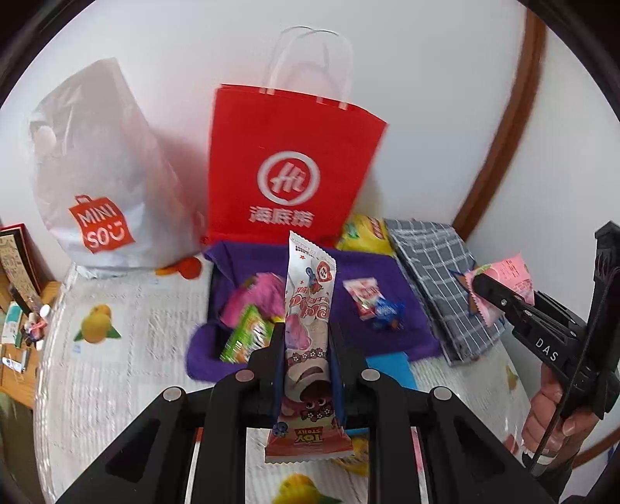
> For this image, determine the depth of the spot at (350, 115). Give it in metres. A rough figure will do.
The depth is 0.26 metres.
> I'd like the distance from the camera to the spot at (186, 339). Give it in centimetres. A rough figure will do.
I'd estimate 28 centimetres.
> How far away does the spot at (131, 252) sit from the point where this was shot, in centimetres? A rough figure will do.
28 centimetres, roughly.
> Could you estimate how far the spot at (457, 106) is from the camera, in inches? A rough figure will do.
Roughly 15 inches.
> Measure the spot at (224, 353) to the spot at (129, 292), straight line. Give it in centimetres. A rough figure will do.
Approximately 19 centimetres.
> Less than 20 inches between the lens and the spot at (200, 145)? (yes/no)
yes
